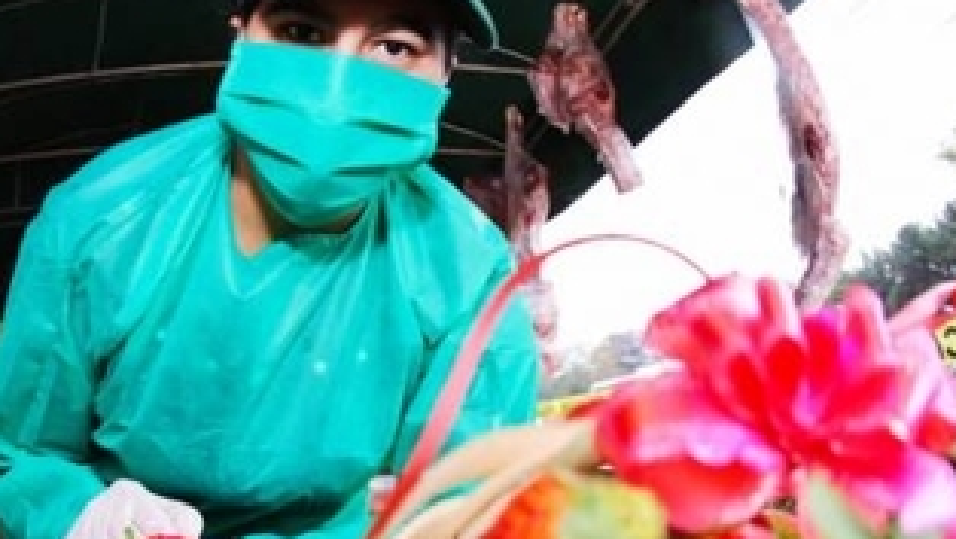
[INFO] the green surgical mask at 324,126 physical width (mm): 176
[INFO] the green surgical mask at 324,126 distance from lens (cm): 115
